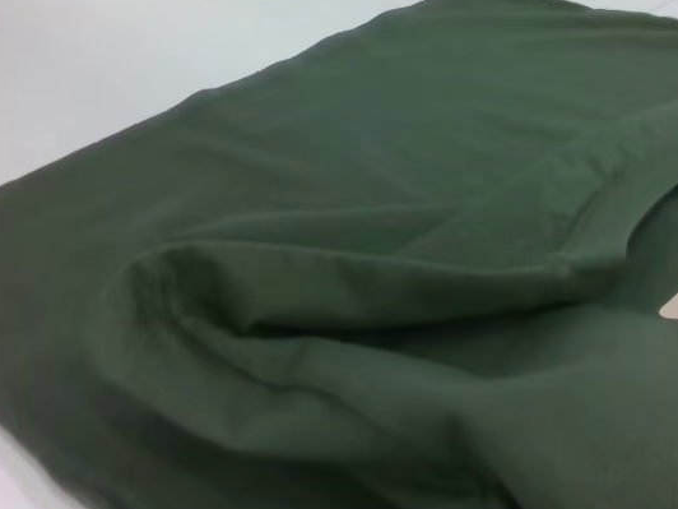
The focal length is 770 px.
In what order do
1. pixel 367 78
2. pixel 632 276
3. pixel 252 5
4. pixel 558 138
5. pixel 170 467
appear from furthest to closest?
1. pixel 252 5
2. pixel 367 78
3. pixel 558 138
4. pixel 632 276
5. pixel 170 467

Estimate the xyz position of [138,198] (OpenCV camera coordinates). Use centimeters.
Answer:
(-11.3, -3.2, 43.6)

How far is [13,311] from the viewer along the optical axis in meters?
0.363

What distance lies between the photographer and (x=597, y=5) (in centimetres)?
60.7

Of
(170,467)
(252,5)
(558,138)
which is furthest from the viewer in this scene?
(252,5)

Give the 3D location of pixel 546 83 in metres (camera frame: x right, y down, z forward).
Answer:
(0.133, -0.110, 0.504)

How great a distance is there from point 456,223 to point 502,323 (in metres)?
0.076

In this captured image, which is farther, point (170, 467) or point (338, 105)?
point (338, 105)

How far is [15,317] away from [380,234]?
0.576 feet

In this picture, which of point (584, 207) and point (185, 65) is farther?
point (185, 65)

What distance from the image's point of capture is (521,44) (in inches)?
21.95

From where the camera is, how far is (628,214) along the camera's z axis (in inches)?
14.69

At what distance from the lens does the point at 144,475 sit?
27.9cm

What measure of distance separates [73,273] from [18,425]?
0.099m

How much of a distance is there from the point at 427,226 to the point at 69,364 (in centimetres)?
17.8

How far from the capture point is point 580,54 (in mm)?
536

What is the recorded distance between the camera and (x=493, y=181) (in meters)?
0.412

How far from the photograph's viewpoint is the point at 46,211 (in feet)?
1.424

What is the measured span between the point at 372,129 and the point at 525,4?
227mm

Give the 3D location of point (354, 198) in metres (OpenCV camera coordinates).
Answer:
(0.008, -0.030, 0.414)

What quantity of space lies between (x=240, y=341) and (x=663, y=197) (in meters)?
0.225

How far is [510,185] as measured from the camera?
0.407 metres

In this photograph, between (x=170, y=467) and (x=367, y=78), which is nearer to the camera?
(x=170, y=467)
